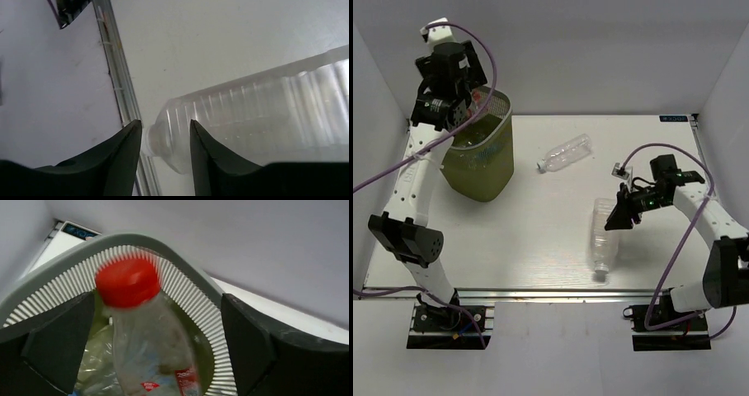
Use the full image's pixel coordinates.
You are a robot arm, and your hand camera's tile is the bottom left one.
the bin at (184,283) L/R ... Right
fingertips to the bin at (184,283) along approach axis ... 11 centimetres
